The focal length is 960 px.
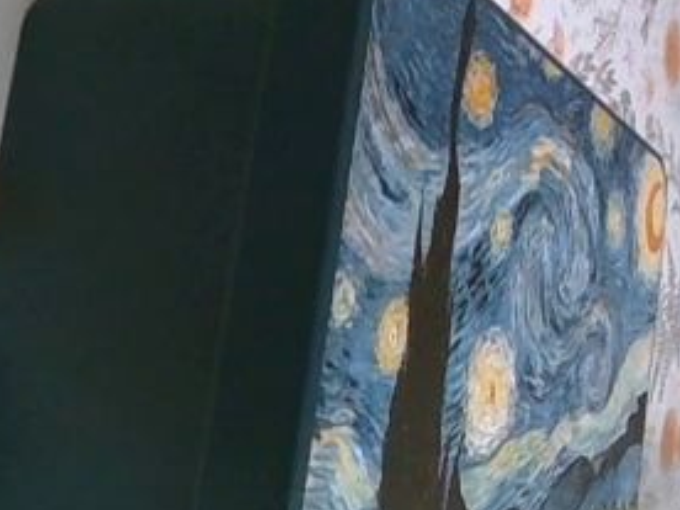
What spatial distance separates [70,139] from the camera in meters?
0.159

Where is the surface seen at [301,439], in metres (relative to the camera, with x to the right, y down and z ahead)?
(-0.005, 0.024, 0.126)

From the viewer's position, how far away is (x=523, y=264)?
186mm

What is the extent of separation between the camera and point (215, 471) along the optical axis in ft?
0.427

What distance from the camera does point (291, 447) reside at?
126 mm

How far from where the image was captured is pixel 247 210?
134 millimetres

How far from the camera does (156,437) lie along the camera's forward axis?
13.8cm

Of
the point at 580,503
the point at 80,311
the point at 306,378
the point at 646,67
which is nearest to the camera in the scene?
the point at 306,378

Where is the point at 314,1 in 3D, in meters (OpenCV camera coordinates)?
(-0.004, -0.036, 0.133)

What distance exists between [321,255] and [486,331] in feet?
0.181

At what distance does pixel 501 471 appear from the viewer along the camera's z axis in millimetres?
183

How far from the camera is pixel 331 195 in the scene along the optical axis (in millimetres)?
128

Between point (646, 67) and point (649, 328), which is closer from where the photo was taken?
point (649, 328)

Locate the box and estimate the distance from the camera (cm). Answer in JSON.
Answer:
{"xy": [245, 358], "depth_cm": 13.0}

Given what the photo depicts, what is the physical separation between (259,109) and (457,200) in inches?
1.57

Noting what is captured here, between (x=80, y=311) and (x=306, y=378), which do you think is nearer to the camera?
(x=306, y=378)

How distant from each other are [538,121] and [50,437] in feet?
0.348
